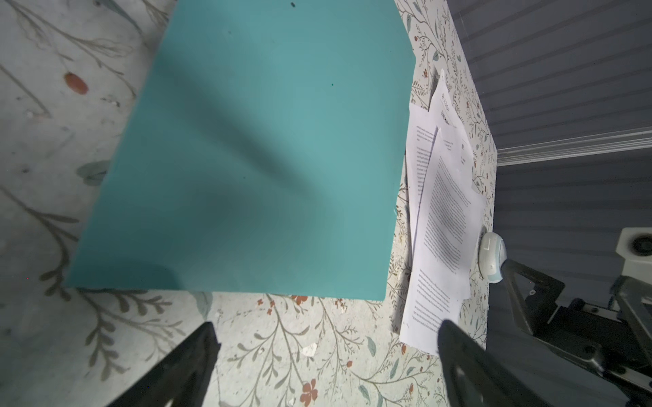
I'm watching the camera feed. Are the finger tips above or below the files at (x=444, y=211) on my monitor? below
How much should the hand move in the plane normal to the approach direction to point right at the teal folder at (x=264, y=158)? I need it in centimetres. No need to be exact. 4 cm to the left / 5 cm up
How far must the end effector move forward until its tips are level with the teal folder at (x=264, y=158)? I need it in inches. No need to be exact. 3 in
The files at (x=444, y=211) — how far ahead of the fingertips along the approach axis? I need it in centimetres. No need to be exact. 28 cm
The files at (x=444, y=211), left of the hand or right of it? right
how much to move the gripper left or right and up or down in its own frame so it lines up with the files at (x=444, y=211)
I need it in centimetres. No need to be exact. 20 cm to the right / 10 cm down
